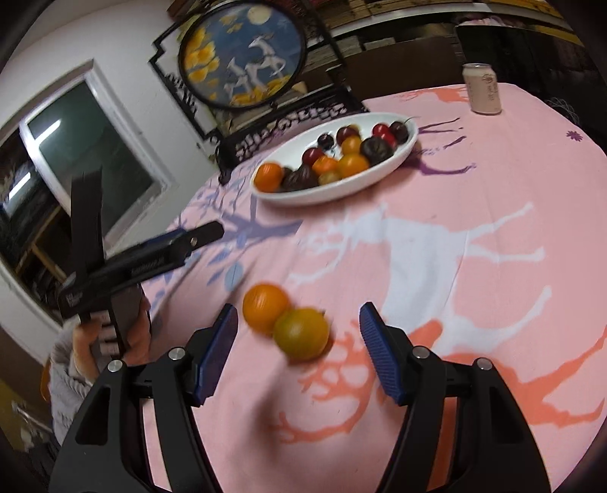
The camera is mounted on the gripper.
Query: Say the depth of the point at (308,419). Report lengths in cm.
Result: 11.6 centimeters
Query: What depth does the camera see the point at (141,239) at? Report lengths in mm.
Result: 1113 millimeters
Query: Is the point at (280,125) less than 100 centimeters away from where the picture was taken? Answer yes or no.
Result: Yes
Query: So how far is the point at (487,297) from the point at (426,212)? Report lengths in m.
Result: 0.100 meters
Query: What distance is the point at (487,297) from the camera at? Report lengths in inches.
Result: 4.4 inches
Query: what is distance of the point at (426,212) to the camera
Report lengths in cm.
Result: 18.9 centimeters
